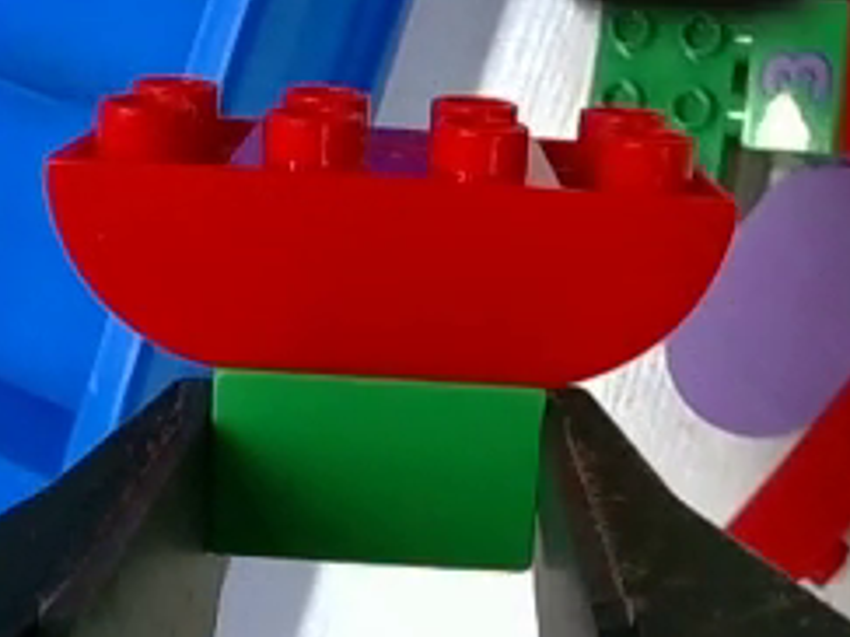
Prompt: Which way would a fan aimed from the small purple brick at (823, 267) at the red curved lego at (295, 239) push the air, right or left as seen by the camera?
Response: Left

Prompt: Which direction, left or right, is a sideways-moving arm going if it passes over the small purple brick at (823, 267) before the red curved lego at (295, 239)?
Response: Left

Prompt: If the arm drove the camera straight at either of the red curved lego at (295, 239) or the small purple brick at (823, 267) at the same speed, which would leave less time to stop before impact?
Response: The red curved lego

Prompt: To get the small purple brick at (823, 267) sharp after focusing on the red curved lego at (295, 239), would the focus have to move closer in?
Response: No

